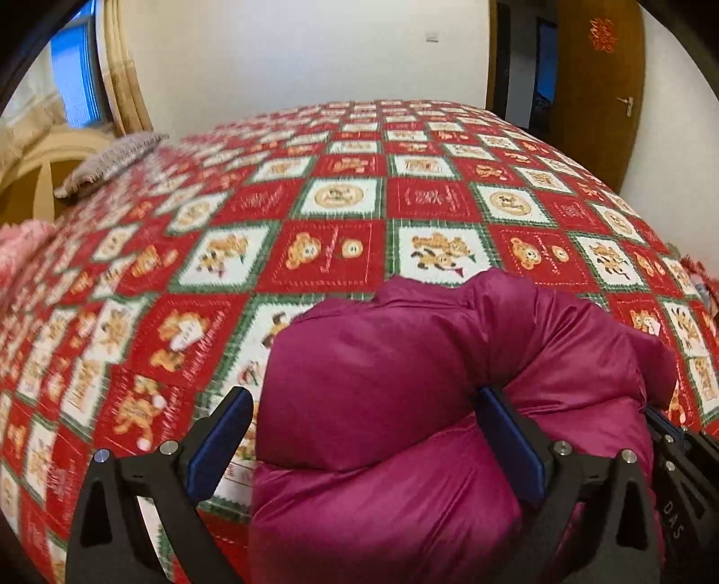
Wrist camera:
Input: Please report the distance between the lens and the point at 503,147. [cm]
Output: 33.2 cm
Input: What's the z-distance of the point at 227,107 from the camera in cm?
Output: 116.9 cm
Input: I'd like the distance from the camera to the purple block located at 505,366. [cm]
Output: No purple block in view
